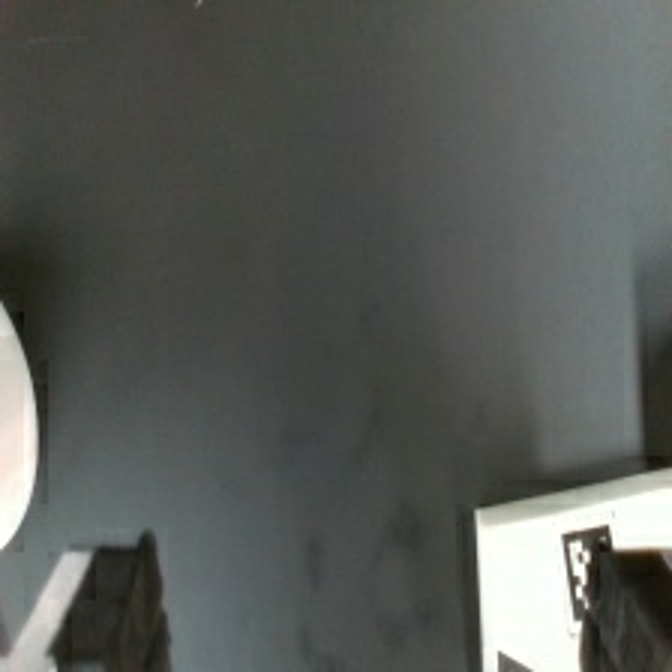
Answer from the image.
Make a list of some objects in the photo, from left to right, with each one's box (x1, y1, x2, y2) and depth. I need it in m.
- white round object: [0, 303, 39, 549]; 0.209 m
- white box: [474, 468, 672, 672]; 0.205 m

